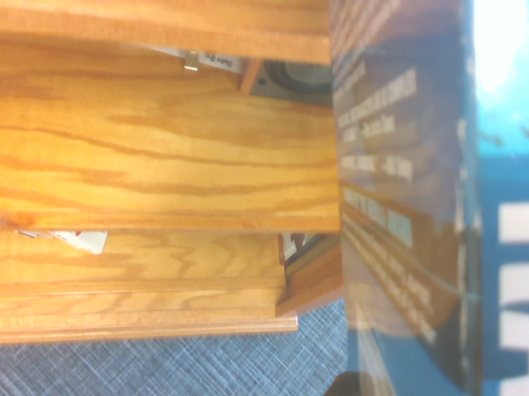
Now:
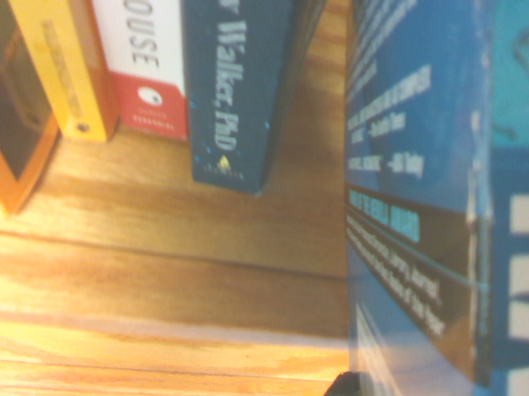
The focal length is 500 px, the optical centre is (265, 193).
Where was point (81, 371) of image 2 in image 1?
[113, 216]
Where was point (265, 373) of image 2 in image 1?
[264, 212]
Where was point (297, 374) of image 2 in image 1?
[291, 212]
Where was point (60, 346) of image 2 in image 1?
[94, 198]
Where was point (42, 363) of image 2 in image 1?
[81, 212]
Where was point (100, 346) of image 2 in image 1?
[125, 198]
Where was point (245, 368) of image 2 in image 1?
[247, 209]
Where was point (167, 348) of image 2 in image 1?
[180, 197]
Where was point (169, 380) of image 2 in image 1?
[184, 220]
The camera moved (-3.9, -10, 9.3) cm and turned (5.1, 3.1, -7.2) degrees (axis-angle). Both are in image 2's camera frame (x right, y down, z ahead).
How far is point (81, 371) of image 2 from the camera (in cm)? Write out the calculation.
In image 1: (113, 216)
Lens distortion: small
Corrected for the turn = (113, 216) rotated by (-5.1, -3.1, 7.2) degrees = (77, 240)
Disparity in y = 240 - 371 = -131 px
Pixels from centre = 240 - 193 = 47 px
Depth = (focal length × move down - pixels from centre × move ahead) / disparity = (500 × (-10) - 47 × 9.3) / (-131) = (-5000 - 437.1) / (-131) = -5437.1 / (-131) = 41.5 cm
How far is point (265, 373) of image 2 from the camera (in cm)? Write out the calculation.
In image 1: (264, 212)
Lens distortion: small
Corrected for the turn = (264, 212) rotated by (-5.1, -3.1, 7.2) degrees = (232, 255)
Disparity in y = 255 - 373 = -118 px
Pixels from centre = 255 - 193 = 62 px
Depth = (focal length × move down - pixels from centre × move ahead) / disparity = (500 × (-10) - 62 × 9.3) / (-118) = (-5000 - 576.6) / (-118) = -5576.6 / (-118) = 47.3 cm
